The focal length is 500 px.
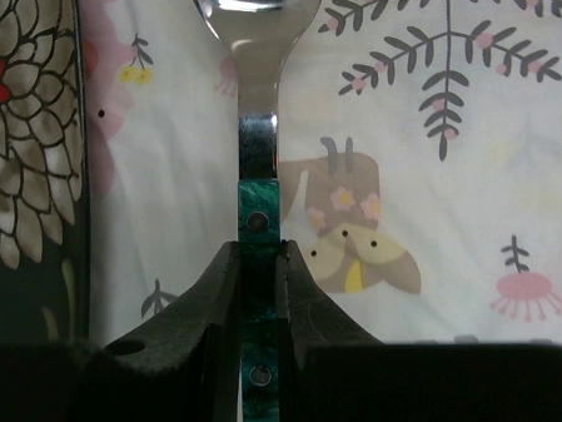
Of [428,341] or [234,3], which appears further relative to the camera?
[428,341]

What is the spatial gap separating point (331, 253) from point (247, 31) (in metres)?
0.085

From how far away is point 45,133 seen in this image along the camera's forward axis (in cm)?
17.9

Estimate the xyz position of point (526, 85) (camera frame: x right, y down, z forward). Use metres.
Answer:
(0.086, -0.044, 0.171)

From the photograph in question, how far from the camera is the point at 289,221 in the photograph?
0.601 ft

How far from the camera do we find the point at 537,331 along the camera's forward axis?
7.06 inches

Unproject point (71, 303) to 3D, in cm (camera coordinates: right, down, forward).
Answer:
(-7.4, 3.3, 17.6)

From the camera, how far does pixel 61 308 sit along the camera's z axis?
181 mm

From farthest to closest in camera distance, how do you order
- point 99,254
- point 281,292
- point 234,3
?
point 99,254 → point 234,3 → point 281,292

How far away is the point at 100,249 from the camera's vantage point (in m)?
0.190

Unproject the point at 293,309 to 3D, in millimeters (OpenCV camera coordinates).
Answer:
(2, 18, 92)

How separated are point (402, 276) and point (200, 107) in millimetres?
96

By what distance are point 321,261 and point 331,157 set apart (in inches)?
1.51

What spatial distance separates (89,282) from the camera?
174 millimetres

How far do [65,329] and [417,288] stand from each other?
128 millimetres

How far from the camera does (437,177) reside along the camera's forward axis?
17.7 cm

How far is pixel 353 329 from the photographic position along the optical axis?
0.083 metres

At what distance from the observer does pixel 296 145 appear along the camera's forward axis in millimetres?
180

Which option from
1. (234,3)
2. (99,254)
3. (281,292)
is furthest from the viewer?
(99,254)

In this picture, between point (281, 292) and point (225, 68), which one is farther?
point (225, 68)

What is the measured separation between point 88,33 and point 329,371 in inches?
7.24

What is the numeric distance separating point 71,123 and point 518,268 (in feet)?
0.542

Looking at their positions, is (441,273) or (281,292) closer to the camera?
(281,292)
